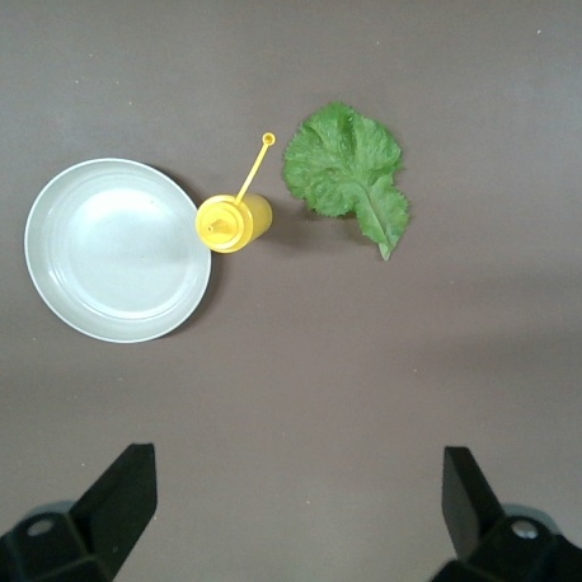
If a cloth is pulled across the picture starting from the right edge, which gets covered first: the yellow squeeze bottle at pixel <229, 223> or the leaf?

the leaf

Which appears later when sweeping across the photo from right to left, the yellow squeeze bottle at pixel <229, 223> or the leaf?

the yellow squeeze bottle

